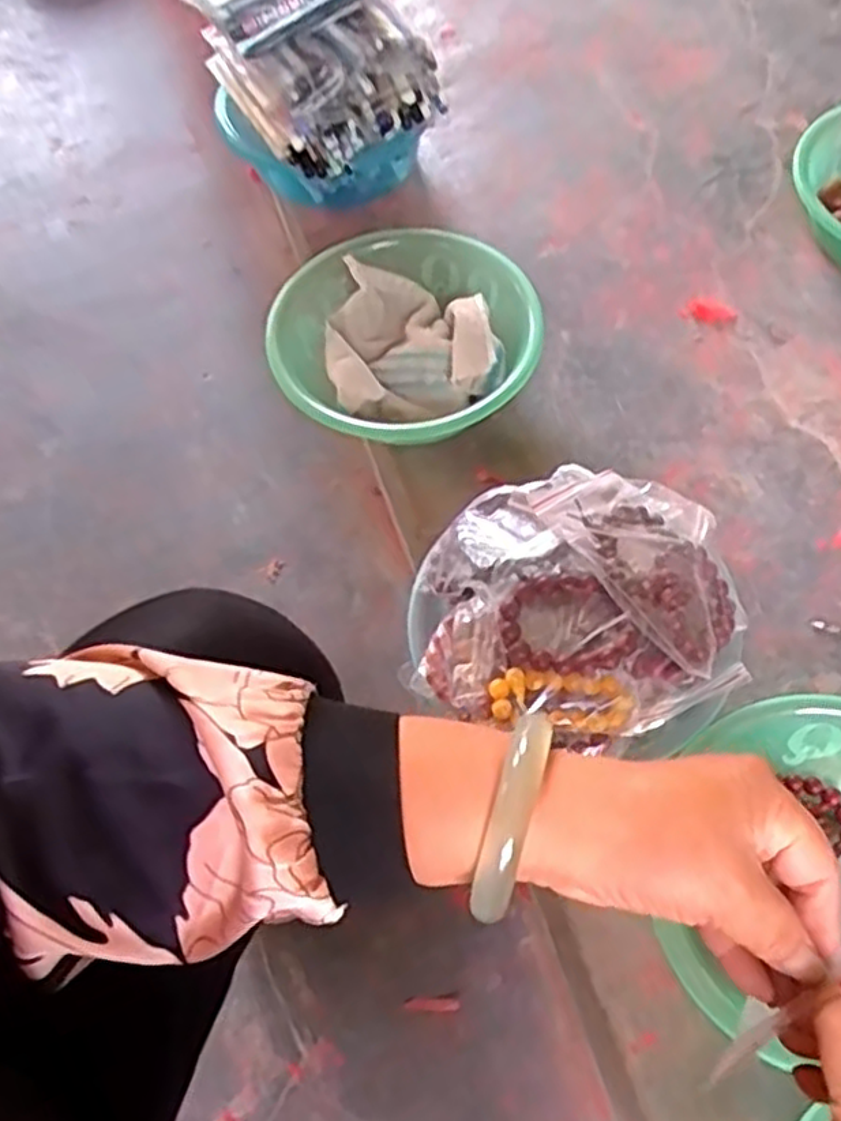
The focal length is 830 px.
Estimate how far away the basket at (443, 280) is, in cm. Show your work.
Endpoints: (265, 337), (543, 337)
Real size ≈ 25.1 cm
Size in the image = 543 − 265 = 278 px
Distance = focal length × real size / size in the image = 830 × 25.1 / 278 = 74.9 cm
